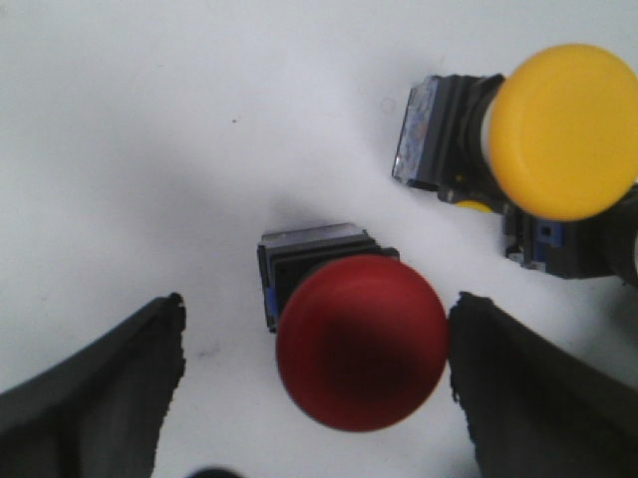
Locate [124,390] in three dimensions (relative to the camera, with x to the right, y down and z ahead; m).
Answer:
(-0.035, 0.031, 0.087)

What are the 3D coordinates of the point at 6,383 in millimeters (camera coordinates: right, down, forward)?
(-105, 56, 165)

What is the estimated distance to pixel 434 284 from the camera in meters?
0.190

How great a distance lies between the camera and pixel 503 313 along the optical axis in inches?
4.05

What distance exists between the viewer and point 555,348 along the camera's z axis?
0.292 ft

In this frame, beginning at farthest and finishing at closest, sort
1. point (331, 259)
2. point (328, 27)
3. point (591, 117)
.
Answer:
point (328, 27) → point (331, 259) → point (591, 117)

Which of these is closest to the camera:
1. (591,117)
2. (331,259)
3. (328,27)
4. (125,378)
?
(125,378)

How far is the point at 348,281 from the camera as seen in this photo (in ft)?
0.344

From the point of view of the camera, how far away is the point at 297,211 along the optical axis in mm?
177

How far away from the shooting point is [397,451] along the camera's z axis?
194 millimetres

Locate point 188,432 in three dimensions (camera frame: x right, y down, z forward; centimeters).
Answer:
(-4.7, 7.8, 17.8)

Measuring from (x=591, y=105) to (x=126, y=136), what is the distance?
5.36 inches

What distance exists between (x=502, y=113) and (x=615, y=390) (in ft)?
0.197

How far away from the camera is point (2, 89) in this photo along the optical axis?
15.6 centimetres

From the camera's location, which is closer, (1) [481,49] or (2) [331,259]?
(2) [331,259]

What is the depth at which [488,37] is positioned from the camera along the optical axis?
18.2cm

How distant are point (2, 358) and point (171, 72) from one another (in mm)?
111

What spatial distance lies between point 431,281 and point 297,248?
0.068 m

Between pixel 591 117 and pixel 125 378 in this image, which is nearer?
pixel 125 378

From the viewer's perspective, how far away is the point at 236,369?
17.9cm

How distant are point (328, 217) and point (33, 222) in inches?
3.88
